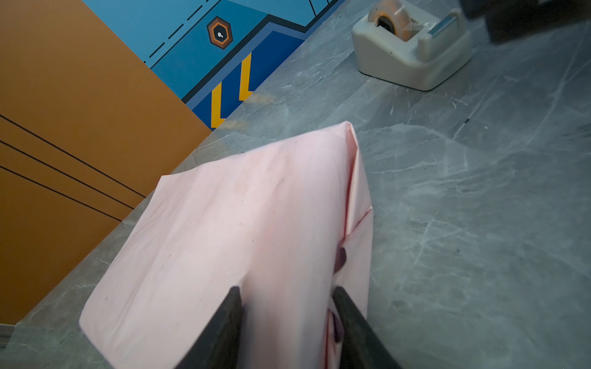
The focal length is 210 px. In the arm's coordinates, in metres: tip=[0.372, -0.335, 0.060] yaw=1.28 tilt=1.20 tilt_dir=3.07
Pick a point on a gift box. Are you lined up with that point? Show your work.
Gift box: pixel (340, 260)
Spot straight below the gripper: (286, 301)
Error right in the picture ~ 0.028 m
Error up in the picture ~ 0.012 m
Picture right, in the arm's axes = (cos(yaw), sin(yaw)) = (cos(1.28), sin(1.28)) = (0.287, 0.958)
Picture up, in the arm's axes = (-sin(yaw), cos(yaw)) = (-0.958, 0.287)
Move = error right * picture right + error up * picture up = 0.028 * (0.287, 0.958) + 0.012 * (-0.958, 0.287) = (-0.003, 0.030) m
Target = tip + move = (0.372, -0.335) + (-0.003, 0.030) = (0.369, -0.305) m
Length of the move = sqrt((-0.003)**2 + 0.030**2) = 0.030 m
Lined up (within 0.02 m)? 0.030 >= 0.02, so no
